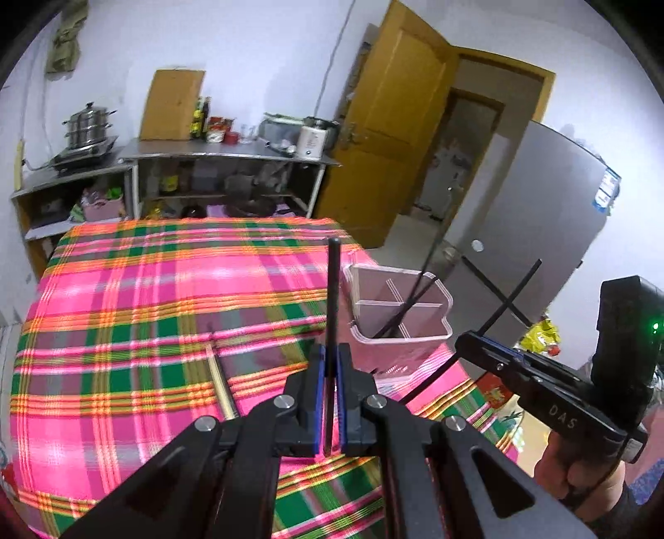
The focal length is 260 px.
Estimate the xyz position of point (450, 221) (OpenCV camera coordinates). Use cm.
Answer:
(148.2, -77.2, 279.2)

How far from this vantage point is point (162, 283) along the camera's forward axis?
1.186ft

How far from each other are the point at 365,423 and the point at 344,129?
1.579m

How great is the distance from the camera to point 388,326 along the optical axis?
317 millimetres

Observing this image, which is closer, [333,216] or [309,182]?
[309,182]

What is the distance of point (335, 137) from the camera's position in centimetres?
125.5

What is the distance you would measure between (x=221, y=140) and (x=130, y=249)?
1.109 m

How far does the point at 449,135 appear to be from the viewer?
9.327 feet

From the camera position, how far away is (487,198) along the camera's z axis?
91.37 inches

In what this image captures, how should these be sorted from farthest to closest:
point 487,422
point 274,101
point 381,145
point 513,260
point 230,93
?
point 381,145
point 274,101
point 230,93
point 513,260
point 487,422

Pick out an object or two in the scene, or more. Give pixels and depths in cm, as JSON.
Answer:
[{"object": "plaid tablecloth", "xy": [125, 315], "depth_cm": 29.2}, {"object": "pale wooden chopstick", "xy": [222, 386], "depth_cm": 27.9}]

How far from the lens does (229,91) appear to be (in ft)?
3.601

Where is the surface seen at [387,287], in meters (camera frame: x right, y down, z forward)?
(0.081, 0.003, 0.342)

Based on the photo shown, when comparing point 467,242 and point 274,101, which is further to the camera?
point 467,242

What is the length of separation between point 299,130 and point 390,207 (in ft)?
3.402

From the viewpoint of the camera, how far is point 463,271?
3.617 feet

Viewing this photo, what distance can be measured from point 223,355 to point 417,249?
100.72 inches

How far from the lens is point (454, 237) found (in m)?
2.794
